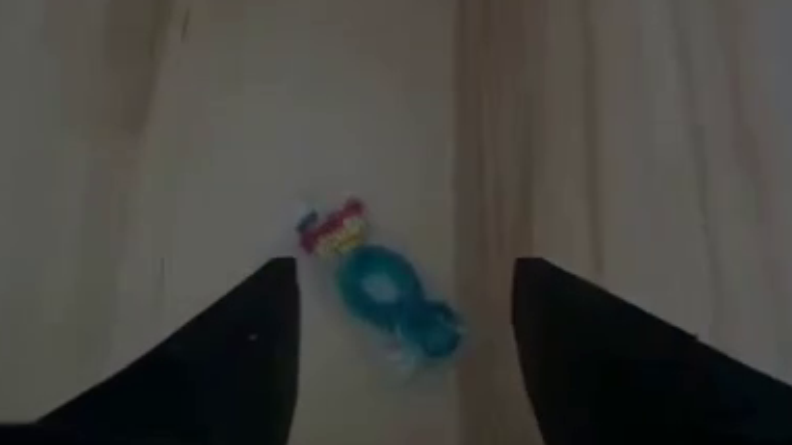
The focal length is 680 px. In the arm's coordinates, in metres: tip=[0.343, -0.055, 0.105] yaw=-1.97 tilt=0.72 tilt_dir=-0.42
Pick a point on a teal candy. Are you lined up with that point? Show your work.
Teal candy: at (396, 304)
Going straight down, the gripper lands at: (378, 352)
Offset right in the image ≈ 0.006 m
Offset up in the image ≈ 0.014 m
Image right, in the arm's axes = (cos(yaw), sin(yaw)) = (cos(-1.97), sin(-1.97)) = (-0.389, -0.921)
Image up, in the arm's axes = (-sin(yaw), cos(yaw)) = (0.921, -0.389)
Move = offset right × image right + offset up × image up = 0.006 × (-0.389, -0.921) + 0.014 × (0.921, -0.389) = (0.011, -0.011) m
New position = tip + move = (0.343, -0.055) + (0.011, -0.011) = (0.354, -0.066) m
Distance to move = √(0.011² + (-0.011)²) = 0.016 m
Lined up (within 0.02 m)? 0.016 < 0.02, so yes
